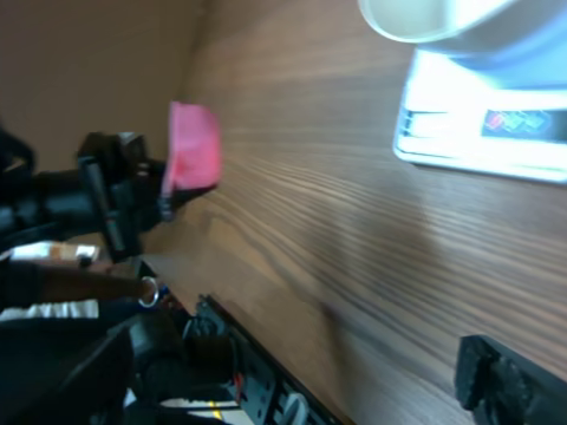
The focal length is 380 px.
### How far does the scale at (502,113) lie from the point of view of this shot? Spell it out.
Twenty-eight centimetres

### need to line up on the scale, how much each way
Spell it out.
Right fifteen centimetres; up two centimetres

